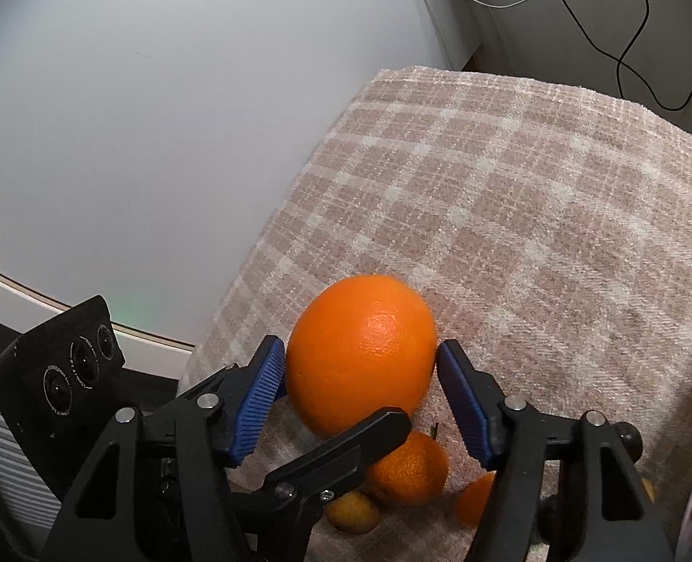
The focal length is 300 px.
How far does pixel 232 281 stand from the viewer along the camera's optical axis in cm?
28.1

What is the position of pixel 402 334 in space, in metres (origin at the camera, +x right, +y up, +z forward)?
(0.020, -0.019, 0.105)

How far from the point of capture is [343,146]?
0.230 m

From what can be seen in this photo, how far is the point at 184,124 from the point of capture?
0.187 meters

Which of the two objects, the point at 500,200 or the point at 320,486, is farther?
the point at 500,200

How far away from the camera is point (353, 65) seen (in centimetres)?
25.1

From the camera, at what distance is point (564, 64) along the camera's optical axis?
0.867 feet

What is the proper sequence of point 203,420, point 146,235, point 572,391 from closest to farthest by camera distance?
point 203,420 → point 572,391 → point 146,235

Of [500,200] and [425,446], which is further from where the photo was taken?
[500,200]

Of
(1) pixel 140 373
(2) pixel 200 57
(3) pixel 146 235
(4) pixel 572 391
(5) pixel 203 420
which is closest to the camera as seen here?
(5) pixel 203 420

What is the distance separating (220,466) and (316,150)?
0.250 metres

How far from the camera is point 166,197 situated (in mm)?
206

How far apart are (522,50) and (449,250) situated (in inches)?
17.31

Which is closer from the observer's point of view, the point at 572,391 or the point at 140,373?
the point at 572,391

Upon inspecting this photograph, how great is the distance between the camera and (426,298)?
15.0 centimetres

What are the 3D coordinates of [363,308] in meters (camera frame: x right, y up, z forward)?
(0.006, -0.010, 0.109)

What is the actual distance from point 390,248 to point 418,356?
81mm

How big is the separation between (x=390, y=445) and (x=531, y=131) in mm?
184

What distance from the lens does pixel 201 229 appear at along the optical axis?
24.0cm

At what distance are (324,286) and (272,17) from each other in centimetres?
23.7

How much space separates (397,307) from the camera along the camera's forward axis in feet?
0.360

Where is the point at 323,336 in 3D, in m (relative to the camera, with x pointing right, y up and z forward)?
(-0.008, -0.020, 0.108)

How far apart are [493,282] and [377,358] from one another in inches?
2.85
